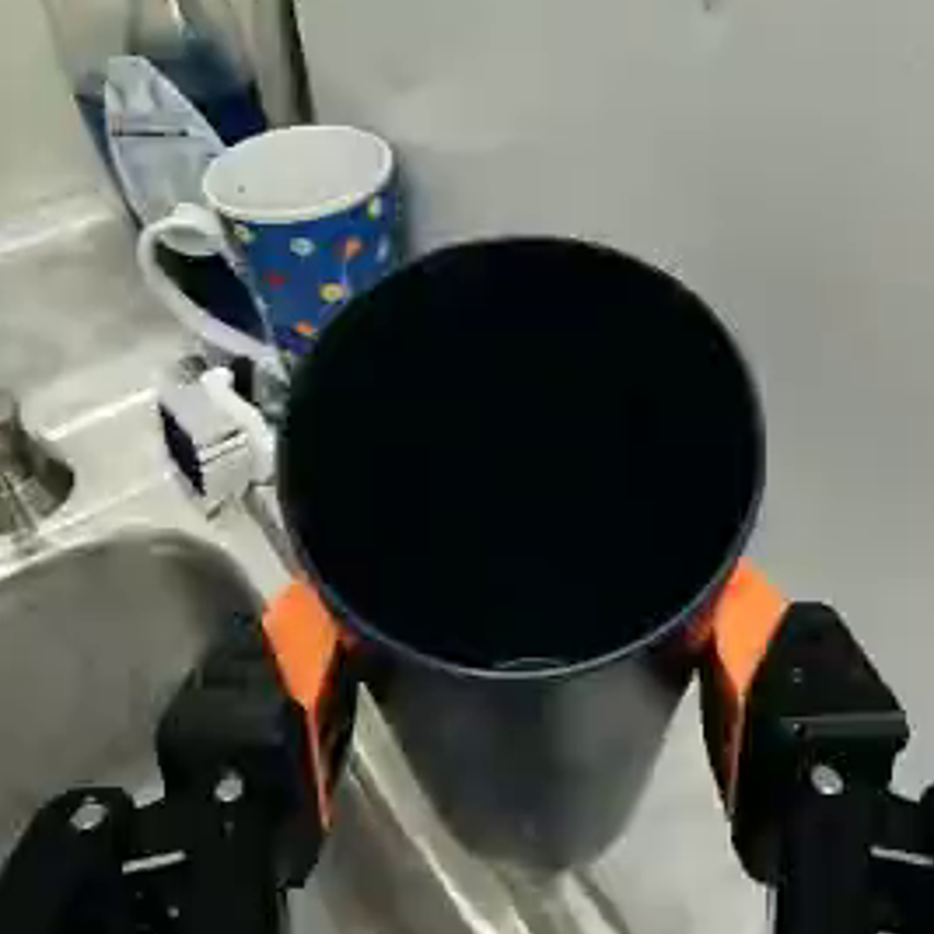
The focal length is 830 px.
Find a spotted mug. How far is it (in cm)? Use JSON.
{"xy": [302, 236], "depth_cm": 36.7}
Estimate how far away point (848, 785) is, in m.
0.122
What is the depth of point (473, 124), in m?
0.336
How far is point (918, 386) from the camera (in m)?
0.211
